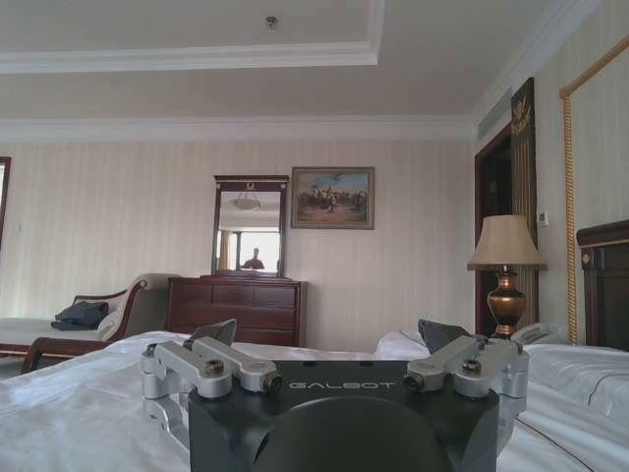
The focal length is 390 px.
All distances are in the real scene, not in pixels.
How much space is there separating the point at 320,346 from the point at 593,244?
2430 mm

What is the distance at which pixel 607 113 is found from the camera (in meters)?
1.75

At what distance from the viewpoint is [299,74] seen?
3.01 metres

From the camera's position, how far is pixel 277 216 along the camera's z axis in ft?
12.29

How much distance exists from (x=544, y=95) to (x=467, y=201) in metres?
1.39

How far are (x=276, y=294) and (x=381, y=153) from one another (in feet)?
5.57

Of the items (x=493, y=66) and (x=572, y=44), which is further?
(x=493, y=66)

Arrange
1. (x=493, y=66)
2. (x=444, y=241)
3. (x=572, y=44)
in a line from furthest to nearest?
(x=444, y=241), (x=493, y=66), (x=572, y=44)

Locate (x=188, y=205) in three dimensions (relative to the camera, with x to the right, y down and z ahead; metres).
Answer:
(-1.231, -0.342, 3.889)

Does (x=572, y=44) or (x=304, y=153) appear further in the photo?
(x=304, y=153)

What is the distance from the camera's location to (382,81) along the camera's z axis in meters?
3.08

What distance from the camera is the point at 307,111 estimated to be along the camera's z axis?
368.2 centimetres

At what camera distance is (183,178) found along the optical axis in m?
3.92

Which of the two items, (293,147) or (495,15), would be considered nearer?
(495,15)

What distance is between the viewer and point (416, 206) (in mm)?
3662

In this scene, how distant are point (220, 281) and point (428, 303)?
74.26 inches

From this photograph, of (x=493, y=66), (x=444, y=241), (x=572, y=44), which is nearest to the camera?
(x=572, y=44)

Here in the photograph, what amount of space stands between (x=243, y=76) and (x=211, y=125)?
39.76 inches

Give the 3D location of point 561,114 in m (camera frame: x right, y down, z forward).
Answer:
(1.403, -0.694, 2.132)

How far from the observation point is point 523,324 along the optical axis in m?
2.43

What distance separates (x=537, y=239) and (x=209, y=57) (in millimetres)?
2637

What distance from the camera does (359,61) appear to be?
2.83 metres

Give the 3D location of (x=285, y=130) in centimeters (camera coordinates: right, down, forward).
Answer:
(-24.7, -108.9, 386.2)
